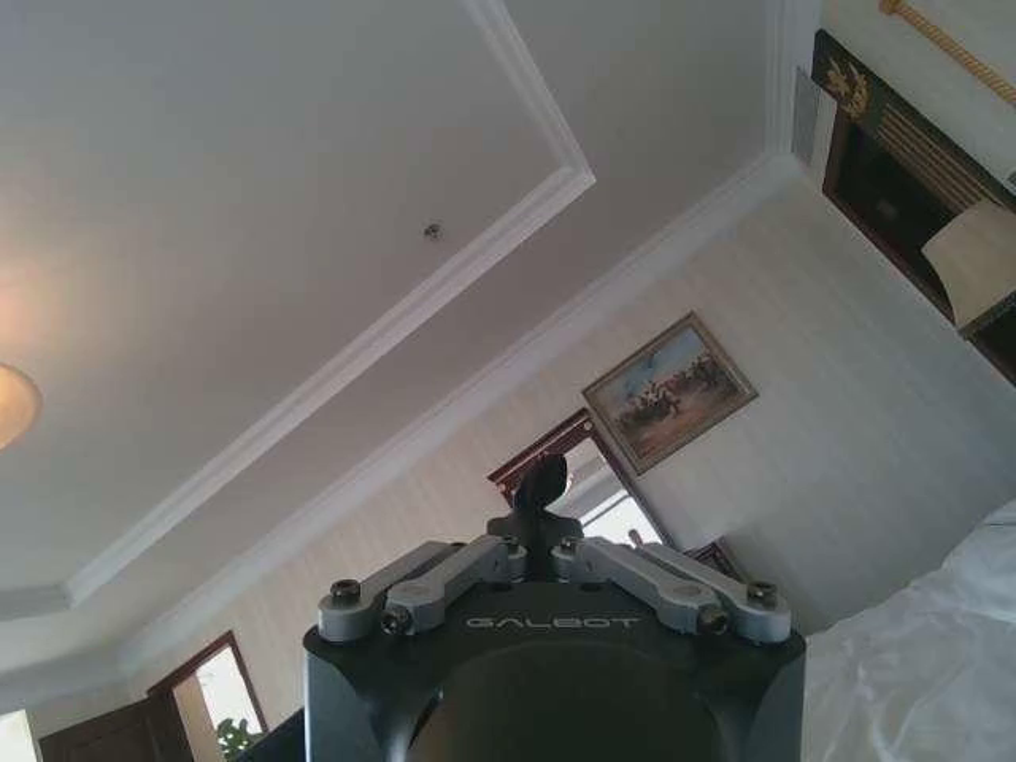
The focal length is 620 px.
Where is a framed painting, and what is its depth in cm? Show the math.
Position in the image: (667, 389)
Edges: (604, 439), (724, 353)
Apparent span = sqrt((724 - 604)^2 + (439 - 353)^2) = 148 px
Physical span ≈ 81.2 cm
Distance = focal length * physical span / apparent span = 620 * 81.2 / 148 = 340.2 cm
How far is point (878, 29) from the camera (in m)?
2.088
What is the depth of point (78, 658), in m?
4.232
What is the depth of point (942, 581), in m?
1.231
